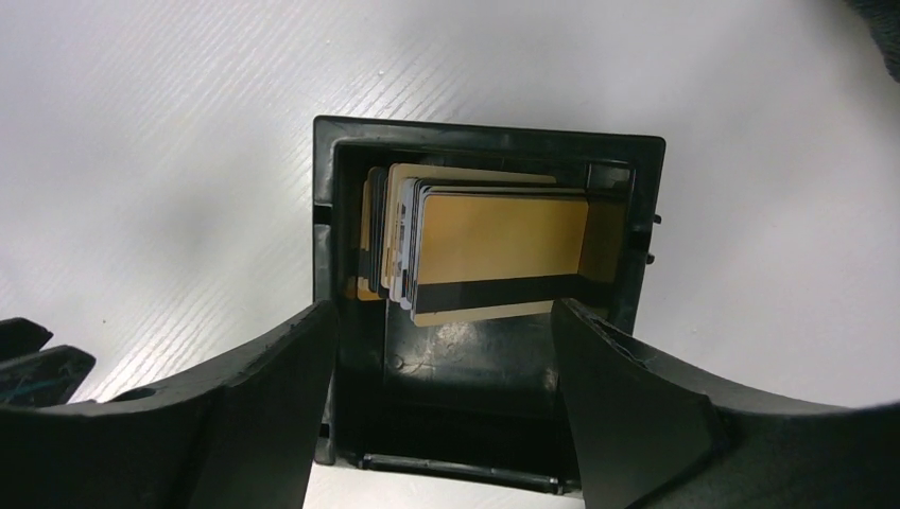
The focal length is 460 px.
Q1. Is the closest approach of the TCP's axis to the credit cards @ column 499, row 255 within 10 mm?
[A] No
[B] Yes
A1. A

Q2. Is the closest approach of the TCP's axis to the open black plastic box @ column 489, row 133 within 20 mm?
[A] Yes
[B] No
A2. B

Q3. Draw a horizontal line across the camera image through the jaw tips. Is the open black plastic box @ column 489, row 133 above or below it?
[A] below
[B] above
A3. B

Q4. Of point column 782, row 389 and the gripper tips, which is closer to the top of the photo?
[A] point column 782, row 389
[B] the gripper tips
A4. B

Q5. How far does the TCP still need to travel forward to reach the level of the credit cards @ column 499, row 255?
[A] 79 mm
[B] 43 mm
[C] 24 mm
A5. B

